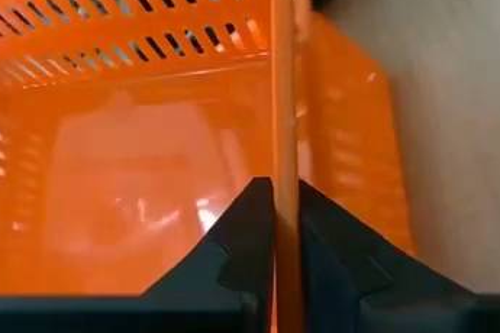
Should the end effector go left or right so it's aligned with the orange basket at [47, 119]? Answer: That's left.
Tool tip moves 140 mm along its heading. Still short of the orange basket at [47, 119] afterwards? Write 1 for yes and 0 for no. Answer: 0
